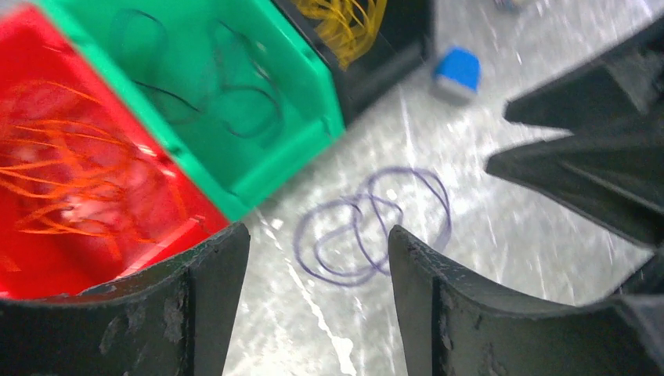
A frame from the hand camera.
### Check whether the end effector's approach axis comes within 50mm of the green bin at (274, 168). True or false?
false

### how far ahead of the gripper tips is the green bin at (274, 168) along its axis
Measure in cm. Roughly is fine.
10cm

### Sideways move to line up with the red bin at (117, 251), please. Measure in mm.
161mm to the left

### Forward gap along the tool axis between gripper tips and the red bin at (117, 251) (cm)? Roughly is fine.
5cm

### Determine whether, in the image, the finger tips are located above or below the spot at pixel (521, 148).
below

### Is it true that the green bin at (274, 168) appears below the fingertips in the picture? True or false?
false

